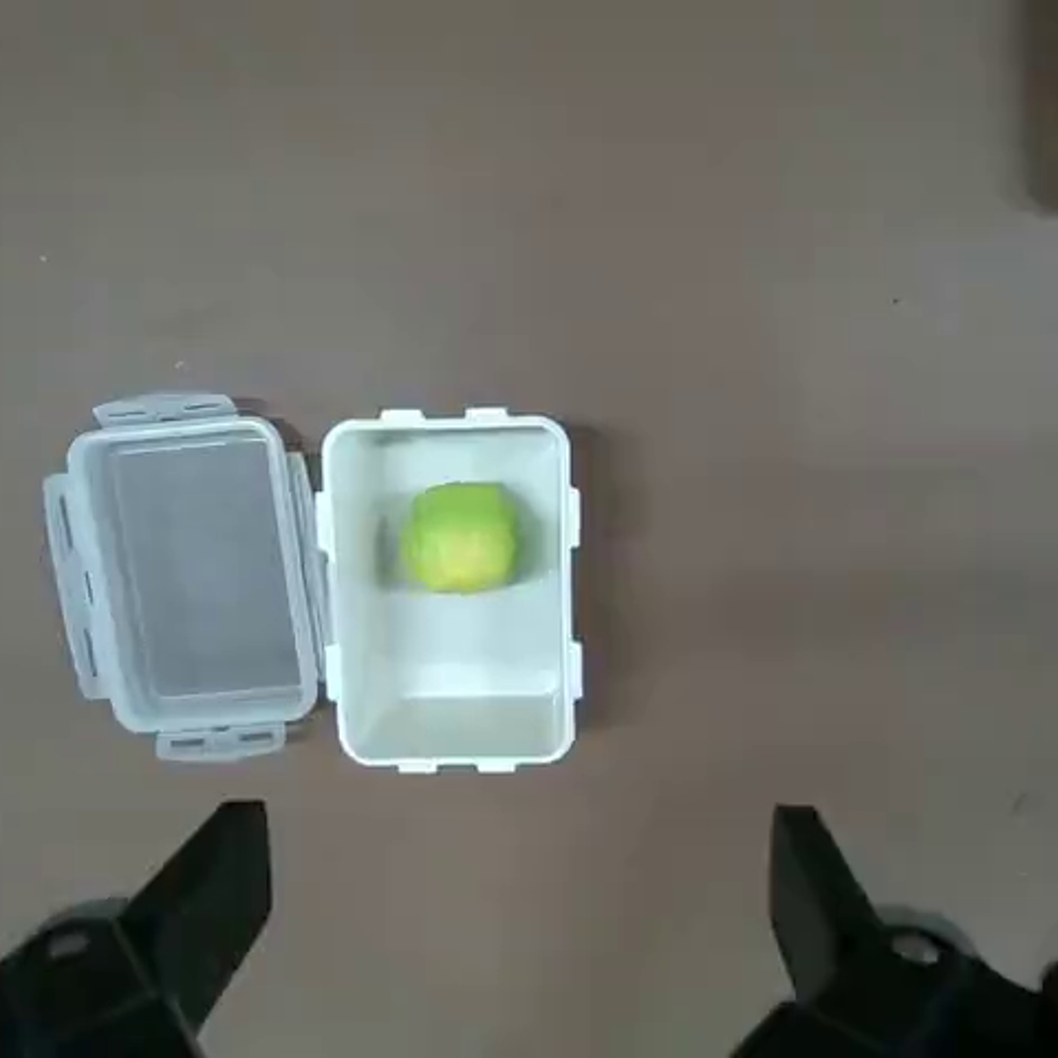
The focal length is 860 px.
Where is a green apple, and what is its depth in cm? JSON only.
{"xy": [461, 534], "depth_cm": 52.8}
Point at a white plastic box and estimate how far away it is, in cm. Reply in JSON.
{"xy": [230, 596], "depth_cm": 63.6}
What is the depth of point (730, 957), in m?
0.67
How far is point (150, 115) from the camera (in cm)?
58.5
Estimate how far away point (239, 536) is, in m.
0.63
